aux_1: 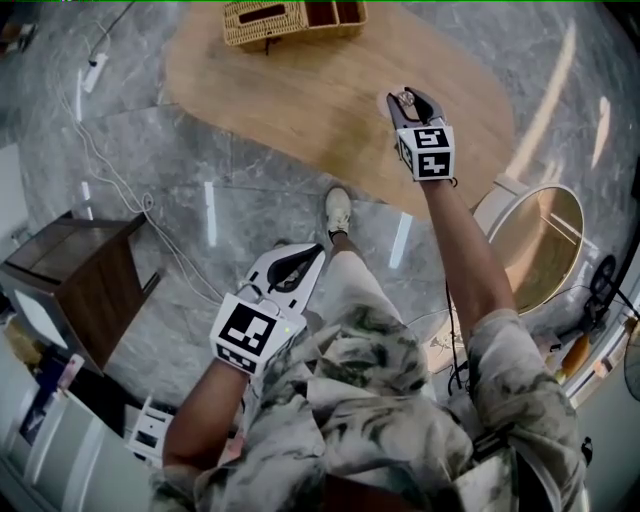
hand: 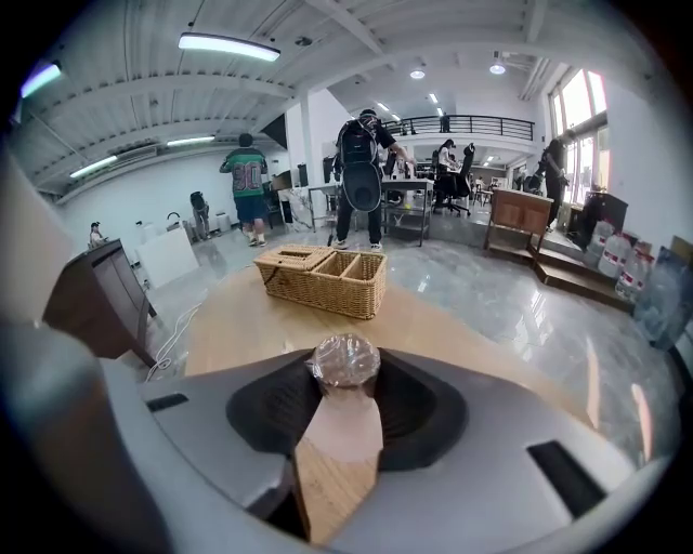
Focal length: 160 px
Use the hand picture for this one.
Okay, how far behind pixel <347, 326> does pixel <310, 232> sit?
around 2.55 meters
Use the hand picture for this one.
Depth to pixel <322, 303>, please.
around 0.36 meters
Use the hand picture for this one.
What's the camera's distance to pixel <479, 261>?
around 1.51 meters
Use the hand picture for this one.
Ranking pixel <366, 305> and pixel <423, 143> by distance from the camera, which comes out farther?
pixel <423, 143>
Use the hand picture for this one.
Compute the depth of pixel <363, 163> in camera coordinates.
around 1.32 meters
